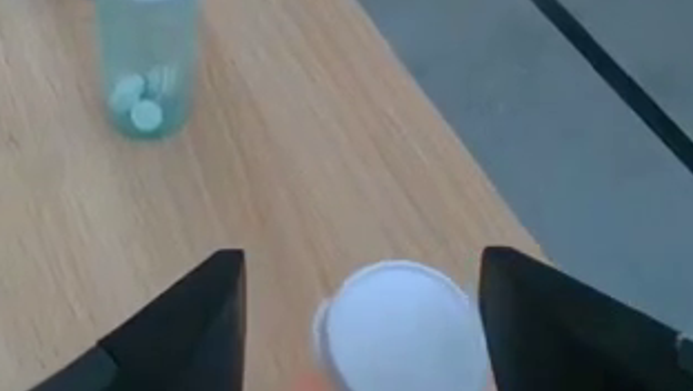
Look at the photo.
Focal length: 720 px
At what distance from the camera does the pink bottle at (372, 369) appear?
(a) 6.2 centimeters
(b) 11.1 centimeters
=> b
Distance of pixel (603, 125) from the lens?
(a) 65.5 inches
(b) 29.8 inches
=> a
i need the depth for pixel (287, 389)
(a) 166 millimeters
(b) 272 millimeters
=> a
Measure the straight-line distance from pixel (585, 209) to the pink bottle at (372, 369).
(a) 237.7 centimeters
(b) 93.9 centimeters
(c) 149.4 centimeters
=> c
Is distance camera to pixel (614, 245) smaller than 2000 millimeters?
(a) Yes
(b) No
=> a
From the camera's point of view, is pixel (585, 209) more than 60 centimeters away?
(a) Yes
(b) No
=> a
